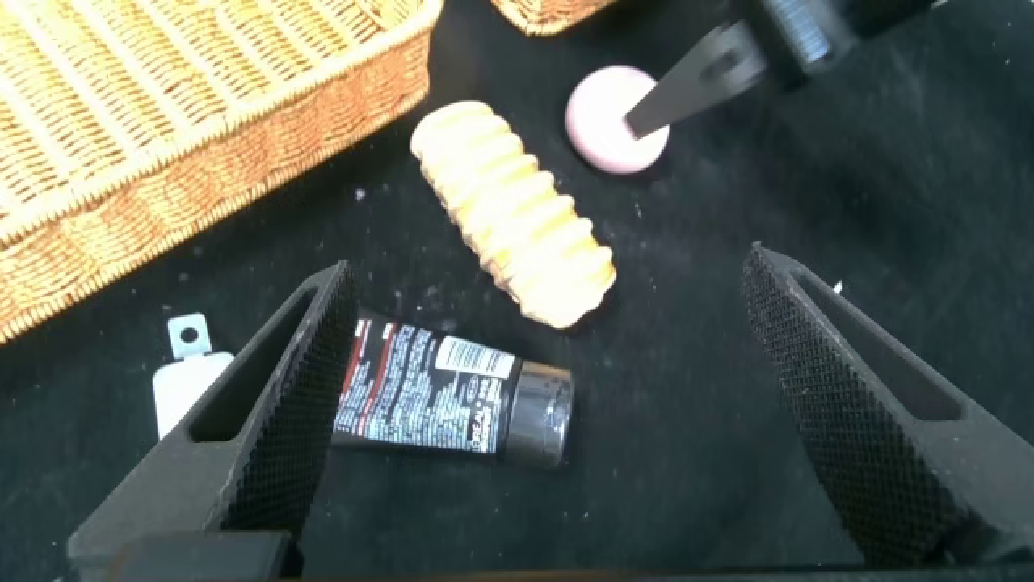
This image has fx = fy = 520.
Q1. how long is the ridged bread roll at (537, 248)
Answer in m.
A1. 0.144 m.

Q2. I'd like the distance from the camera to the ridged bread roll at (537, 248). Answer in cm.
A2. 27.9 cm.

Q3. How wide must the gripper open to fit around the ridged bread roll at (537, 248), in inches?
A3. 2.4 in.

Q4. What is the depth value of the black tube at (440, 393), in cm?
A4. 24.2 cm.

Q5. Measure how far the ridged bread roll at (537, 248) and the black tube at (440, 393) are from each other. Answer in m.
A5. 0.092 m.

